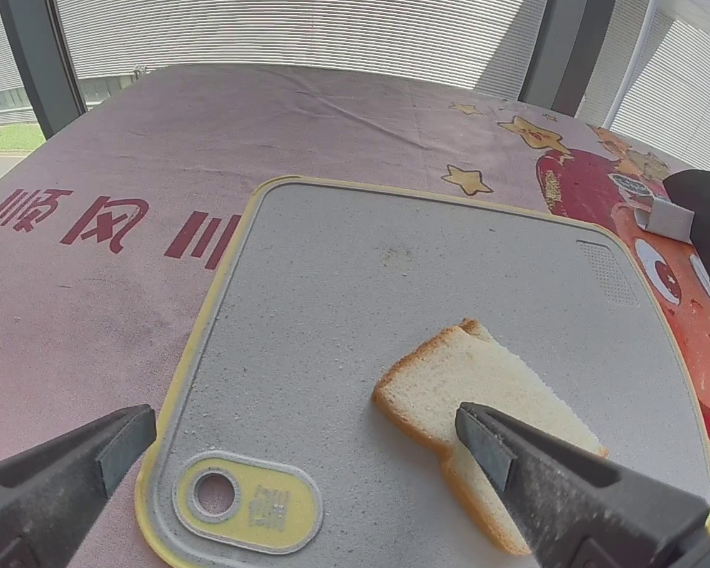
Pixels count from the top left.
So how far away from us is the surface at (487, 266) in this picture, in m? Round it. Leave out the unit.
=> 0.18
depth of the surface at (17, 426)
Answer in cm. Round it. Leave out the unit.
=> 8
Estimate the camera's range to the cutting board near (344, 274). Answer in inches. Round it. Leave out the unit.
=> 6
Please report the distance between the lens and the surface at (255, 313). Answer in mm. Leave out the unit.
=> 135
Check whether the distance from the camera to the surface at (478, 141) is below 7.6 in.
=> No.
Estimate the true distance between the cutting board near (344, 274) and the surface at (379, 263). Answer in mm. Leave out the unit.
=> 20
